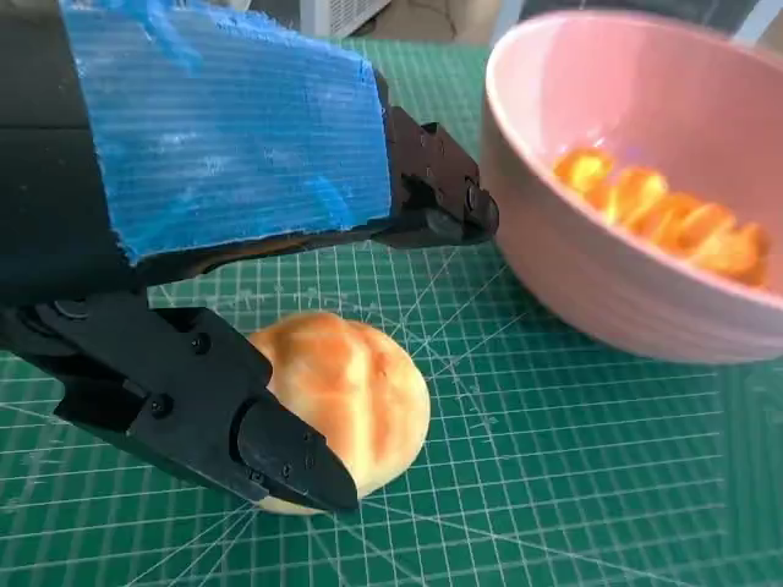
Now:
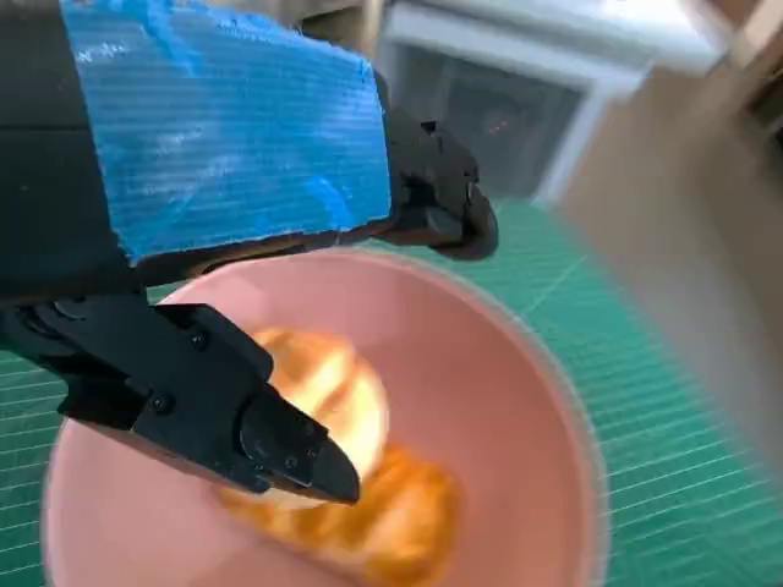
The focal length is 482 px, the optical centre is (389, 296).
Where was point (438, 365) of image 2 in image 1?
[717, 141]
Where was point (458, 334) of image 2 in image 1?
[751, 105]
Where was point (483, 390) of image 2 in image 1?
[775, 157]
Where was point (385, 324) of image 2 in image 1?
[665, 101]
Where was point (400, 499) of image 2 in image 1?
[709, 225]
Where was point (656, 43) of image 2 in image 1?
out of view
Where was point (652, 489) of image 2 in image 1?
out of view
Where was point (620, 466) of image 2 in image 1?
out of view
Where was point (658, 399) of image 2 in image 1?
out of view
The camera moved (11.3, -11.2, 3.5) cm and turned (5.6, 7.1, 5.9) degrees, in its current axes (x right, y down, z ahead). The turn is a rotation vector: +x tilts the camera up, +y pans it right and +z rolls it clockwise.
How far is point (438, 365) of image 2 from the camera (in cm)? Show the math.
Same point in image 1: (717, 141)
Lens distortion: small
With the camera's turn undone = (717, 141) rotated by (-5.6, -7.1, -5.9) degrees = (615, 174)
Parallax in y = 174 - 365 = -191 px
Pixels from centre = 174 - 296 = -122 px
Depth = (focal length * move down - pixels from centre * move ahead) / parallax = (482 * (-11.2) - (-122) * 3.5) / (-191) = (-5398.4 - (-427)) / (-191) = -4971.4 / (-191) = 26.0 cm
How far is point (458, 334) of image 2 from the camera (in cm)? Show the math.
Same point in image 1: (751, 105)
Lens distortion: small
With the camera's turn undone = (751, 105) rotated by (-5.6, -7.1, -5.9) degrees = (639, 141)
Parallax in y = 141 - 334 = -193 px
Pixels from centre = 141 - 296 = -155 px
Depth = (focal length * move down - pixels from centre * move ahead) / parallax = (482 * (-11.2) - (-155) * 3.5) / (-193) = (-5398.4 - (-542.5)) / (-193) = -4855.9 / (-193) = 25.2 cm
